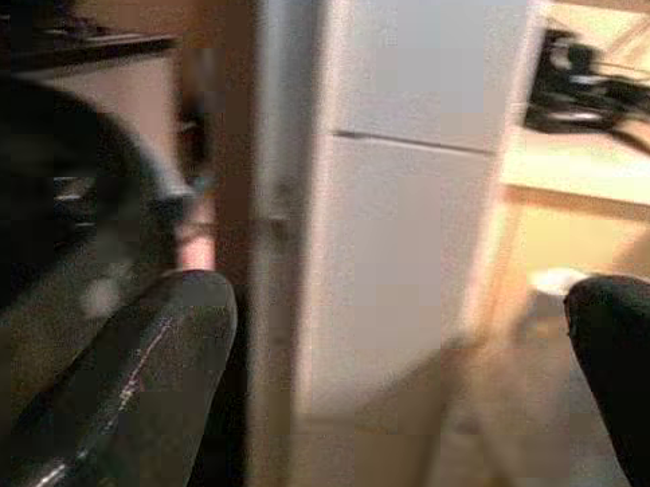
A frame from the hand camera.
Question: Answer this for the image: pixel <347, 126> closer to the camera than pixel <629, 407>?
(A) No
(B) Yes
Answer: A

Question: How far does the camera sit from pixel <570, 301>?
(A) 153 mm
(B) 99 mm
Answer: B

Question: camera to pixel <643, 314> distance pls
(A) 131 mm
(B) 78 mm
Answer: B

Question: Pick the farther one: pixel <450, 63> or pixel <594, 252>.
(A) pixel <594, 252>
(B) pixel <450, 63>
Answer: A

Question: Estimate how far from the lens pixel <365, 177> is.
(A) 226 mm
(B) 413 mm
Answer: B

